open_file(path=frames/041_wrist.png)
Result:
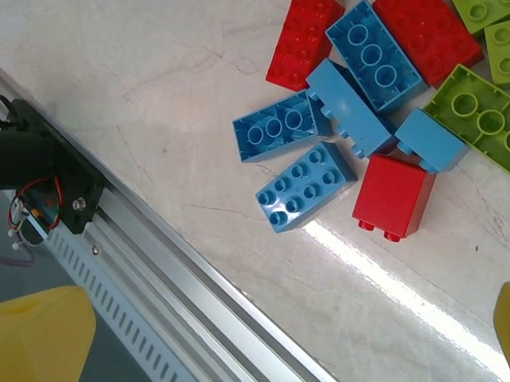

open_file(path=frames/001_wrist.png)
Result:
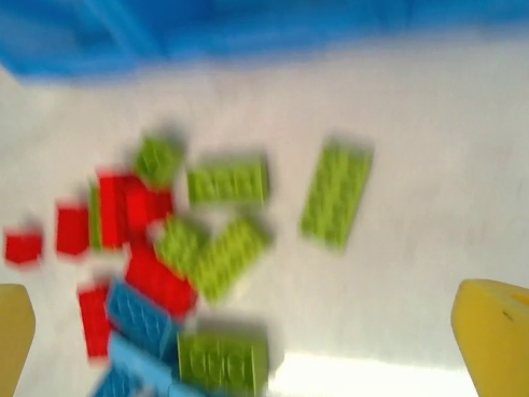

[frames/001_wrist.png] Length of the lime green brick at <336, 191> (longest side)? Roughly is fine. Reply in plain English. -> I'd put the lime green brick at <336, 191> at 3 inches.
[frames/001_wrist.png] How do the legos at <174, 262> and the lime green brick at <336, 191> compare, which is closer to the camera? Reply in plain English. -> the lime green brick
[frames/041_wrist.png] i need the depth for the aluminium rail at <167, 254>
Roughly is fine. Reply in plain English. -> Around 14 inches.
